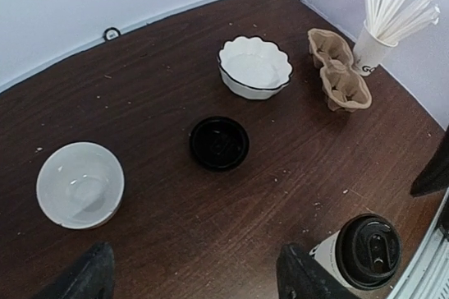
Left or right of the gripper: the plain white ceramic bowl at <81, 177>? left
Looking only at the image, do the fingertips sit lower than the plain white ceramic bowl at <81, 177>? yes
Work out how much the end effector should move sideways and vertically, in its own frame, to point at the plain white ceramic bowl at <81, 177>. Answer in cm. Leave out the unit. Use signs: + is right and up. (-16.1, -14.1)
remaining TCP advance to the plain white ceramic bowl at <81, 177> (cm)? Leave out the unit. 22.8
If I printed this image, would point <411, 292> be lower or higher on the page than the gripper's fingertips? lower
